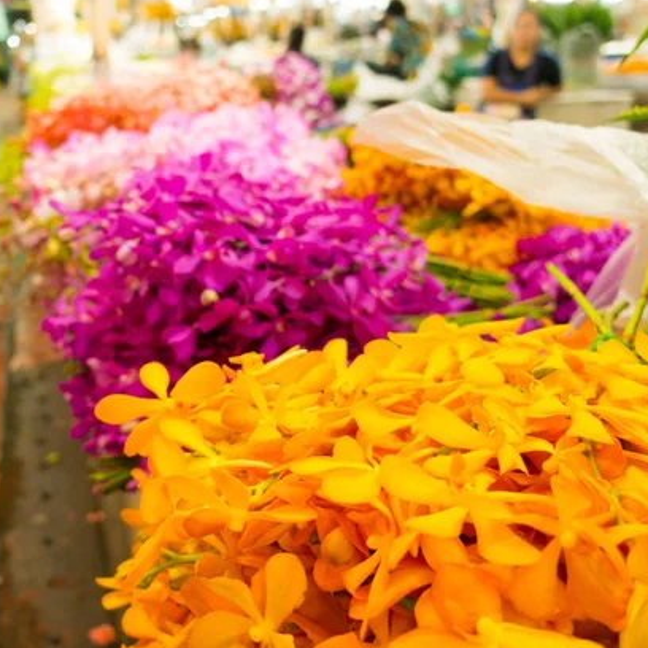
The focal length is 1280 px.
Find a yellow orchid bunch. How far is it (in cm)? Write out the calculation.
Position in the image: (461, 197)
Opposite edges: (347, 169), (591, 229)
Apparent span = sqrt((591 - 347)^2 + (229 - 169)^2) = 251 px
True span: about 37.4 cm
Depth = focal length * true span / apparent span = 1280 * 37.4 / 251 = 190.7 cm
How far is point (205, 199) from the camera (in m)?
1.460
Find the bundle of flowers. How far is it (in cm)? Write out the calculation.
Position in the image: (229, 280)
Opposite edges: (45, 321), (420, 245)
Apparent span = sqrt((420 - 45)^2 + (321 - 245)^2) = 383 px
True span: about 42.7 cm
Depth = focal length * true span / apparent span = 1280 * 42.7 / 383 = 142.7 cm
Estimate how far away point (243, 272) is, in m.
1.392
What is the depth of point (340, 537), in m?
0.956
